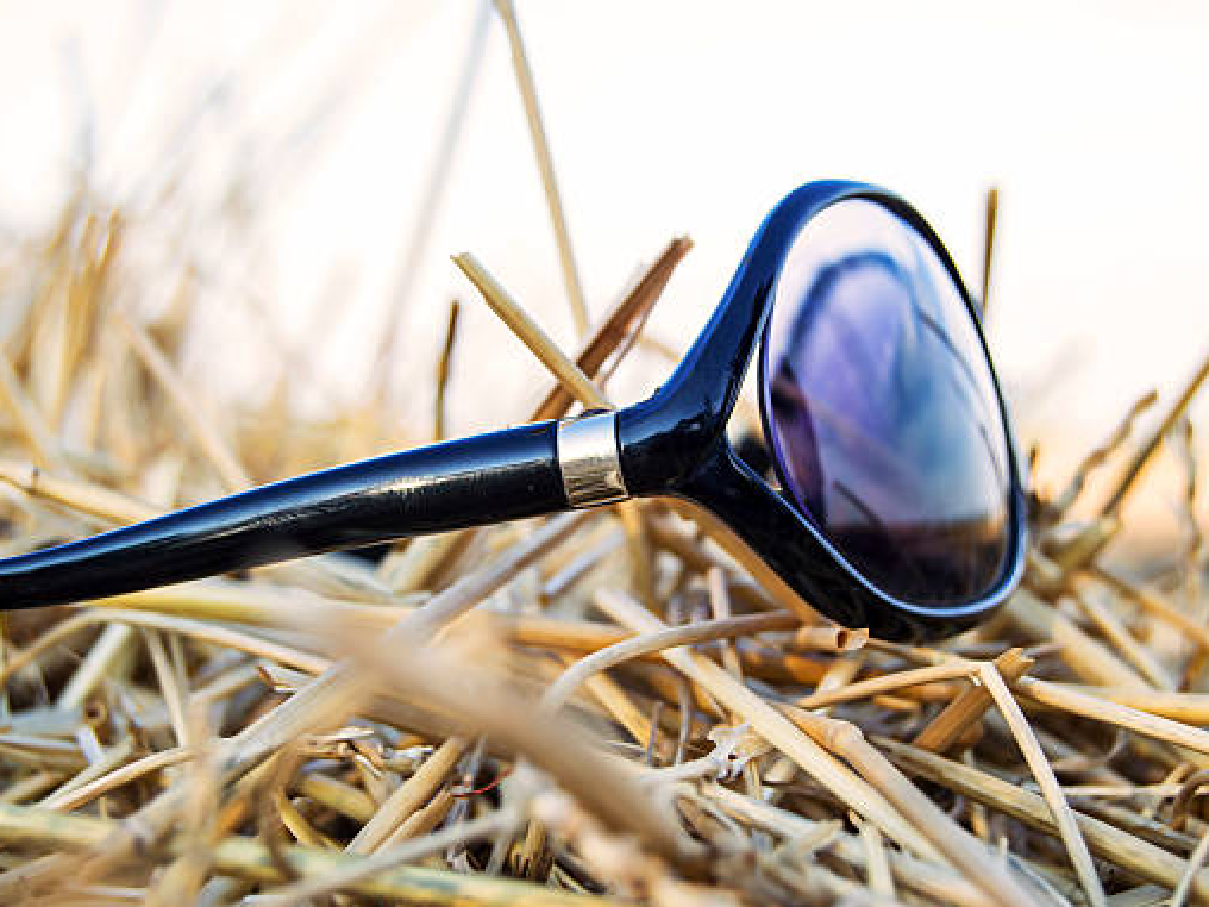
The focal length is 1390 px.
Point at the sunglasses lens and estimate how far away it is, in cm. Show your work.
Location: (886, 408)
Edges: (829, 208), (943, 603)
Apparent span = √((943 - 829)² + (603 - 208)²) = 411 px
True span ≈ 5.5 cm
Distance = focal length · true span / apparent span = 1390 · 5.5 / 411 = 18.6 cm
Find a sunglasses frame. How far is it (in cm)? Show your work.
Location: (736, 486)
Edges: (727, 291), (879, 634)
Apparent span = √((879 - 727)² + (634 - 291)²) = 375 px
True span ≈ 4.3 cm
Distance = focal length · true span / apparent span = 1390 · 4.3 / 375 = 15.9 cm
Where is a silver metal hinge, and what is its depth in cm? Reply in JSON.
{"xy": [591, 460], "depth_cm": 14.7}
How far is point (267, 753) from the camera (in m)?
0.138
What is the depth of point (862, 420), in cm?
18.3
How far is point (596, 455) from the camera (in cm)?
14.8
